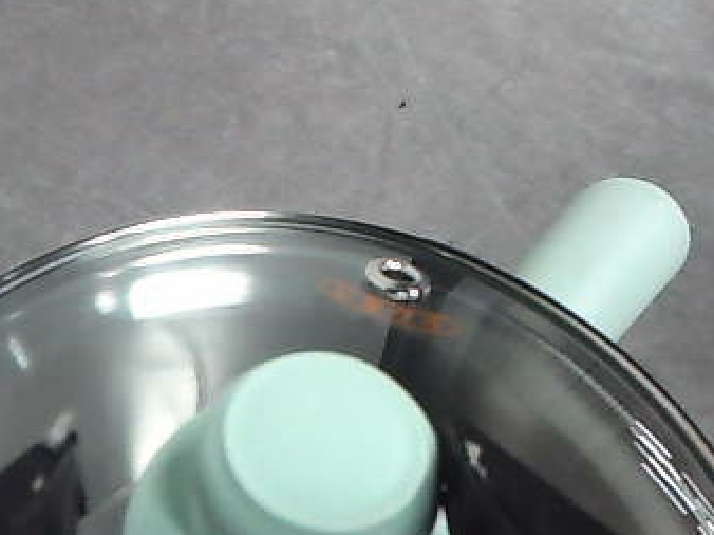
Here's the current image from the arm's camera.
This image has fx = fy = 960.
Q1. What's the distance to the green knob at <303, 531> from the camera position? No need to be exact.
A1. 110 mm.

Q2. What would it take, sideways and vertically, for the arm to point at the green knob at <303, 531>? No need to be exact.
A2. 4 mm right, 1 mm down.

